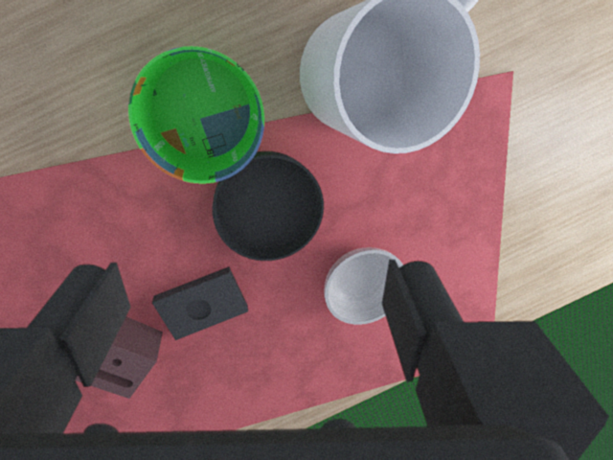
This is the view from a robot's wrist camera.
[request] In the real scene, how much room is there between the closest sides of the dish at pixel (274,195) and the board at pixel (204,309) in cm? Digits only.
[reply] 2.4
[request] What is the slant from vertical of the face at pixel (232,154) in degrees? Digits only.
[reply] 5
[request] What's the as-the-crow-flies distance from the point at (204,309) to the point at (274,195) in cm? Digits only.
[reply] 12.7
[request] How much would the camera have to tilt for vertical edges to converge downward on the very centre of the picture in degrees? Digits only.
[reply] 27
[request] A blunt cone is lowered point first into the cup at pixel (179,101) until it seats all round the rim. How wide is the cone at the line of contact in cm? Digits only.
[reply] 7.9
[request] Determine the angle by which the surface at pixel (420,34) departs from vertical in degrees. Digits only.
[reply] 0
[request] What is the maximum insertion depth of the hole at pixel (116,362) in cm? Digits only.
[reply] 0.6
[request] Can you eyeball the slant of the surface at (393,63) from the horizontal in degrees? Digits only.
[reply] 0
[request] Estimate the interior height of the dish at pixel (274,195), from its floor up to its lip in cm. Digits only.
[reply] 1.9
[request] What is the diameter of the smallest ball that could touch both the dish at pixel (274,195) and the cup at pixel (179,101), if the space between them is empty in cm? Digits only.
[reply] 0.6
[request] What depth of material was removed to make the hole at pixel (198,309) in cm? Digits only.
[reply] 0.4
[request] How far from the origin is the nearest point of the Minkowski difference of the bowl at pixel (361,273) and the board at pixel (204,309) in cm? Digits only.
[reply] 7.4
